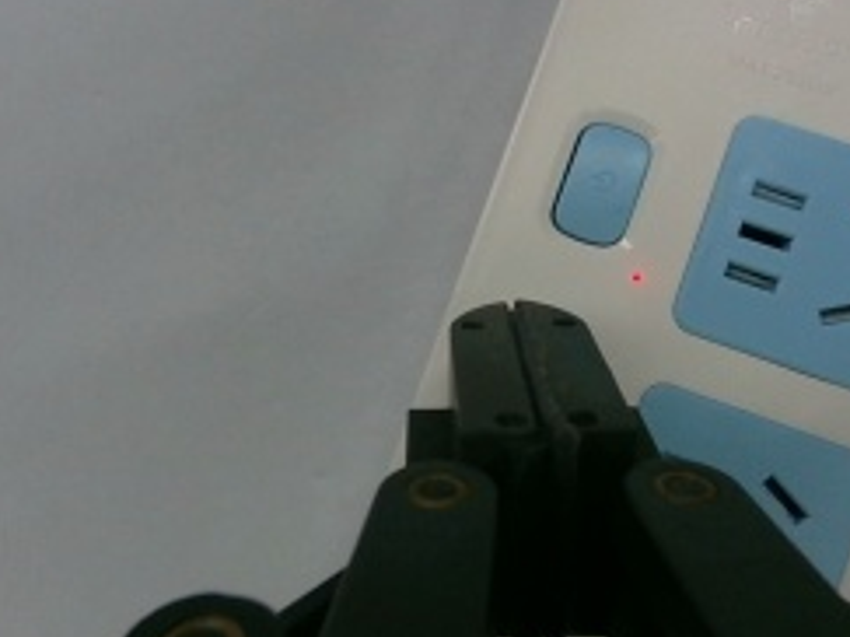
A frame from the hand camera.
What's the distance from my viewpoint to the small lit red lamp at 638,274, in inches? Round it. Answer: 4 inches
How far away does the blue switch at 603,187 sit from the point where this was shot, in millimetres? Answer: 115 millimetres
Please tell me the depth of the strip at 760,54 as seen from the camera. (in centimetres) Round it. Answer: 11 centimetres
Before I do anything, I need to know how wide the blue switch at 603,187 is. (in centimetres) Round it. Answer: 1 centimetre
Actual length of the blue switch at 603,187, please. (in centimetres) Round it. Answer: 2 centimetres
